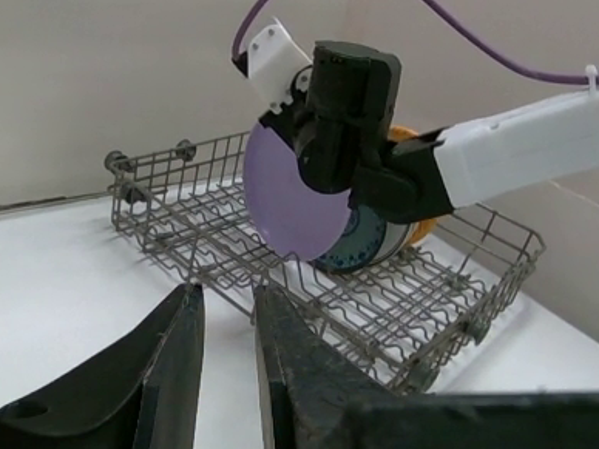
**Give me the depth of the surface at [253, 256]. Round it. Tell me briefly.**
Close to 79 centimetres.

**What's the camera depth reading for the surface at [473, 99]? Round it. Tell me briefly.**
Depth: 96 centimetres.

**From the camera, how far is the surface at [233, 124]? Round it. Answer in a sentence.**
I'd estimate 100 centimetres.

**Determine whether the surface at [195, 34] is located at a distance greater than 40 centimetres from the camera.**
Yes.

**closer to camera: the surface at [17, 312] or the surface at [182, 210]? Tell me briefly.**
the surface at [17, 312]

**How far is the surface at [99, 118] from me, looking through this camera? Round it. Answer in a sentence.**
That's 82 centimetres.

